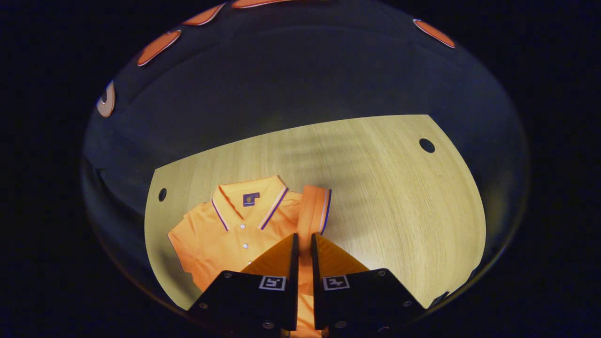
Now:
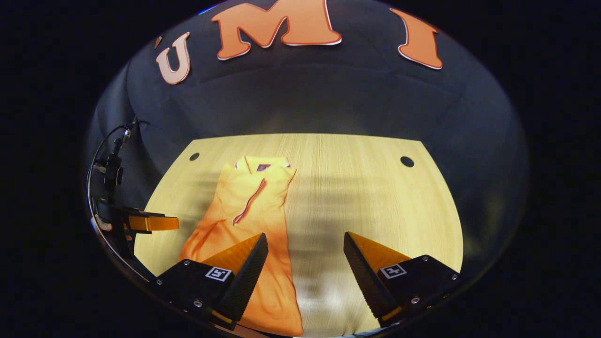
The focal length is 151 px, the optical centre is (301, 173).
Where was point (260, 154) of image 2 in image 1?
[239, 174]
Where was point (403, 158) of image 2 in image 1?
[421, 142]
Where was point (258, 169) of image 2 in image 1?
[245, 203]
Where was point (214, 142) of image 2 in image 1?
[178, 168]
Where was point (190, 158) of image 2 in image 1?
[159, 198]
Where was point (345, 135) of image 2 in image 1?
[345, 120]
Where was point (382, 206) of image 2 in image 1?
[420, 217]
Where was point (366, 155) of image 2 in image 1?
[382, 146]
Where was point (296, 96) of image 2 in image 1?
[266, 79]
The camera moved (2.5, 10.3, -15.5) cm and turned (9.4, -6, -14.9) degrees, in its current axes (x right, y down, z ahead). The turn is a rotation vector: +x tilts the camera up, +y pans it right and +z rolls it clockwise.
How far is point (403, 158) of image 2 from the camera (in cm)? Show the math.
Match in image 1: (421, 142)
Lens distortion: too large to triangulate
Depth ≈ 43.5 cm
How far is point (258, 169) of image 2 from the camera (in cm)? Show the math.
Match in image 1: (245, 203)
Lens distortion: too large to triangulate
Depth ≈ 45.3 cm
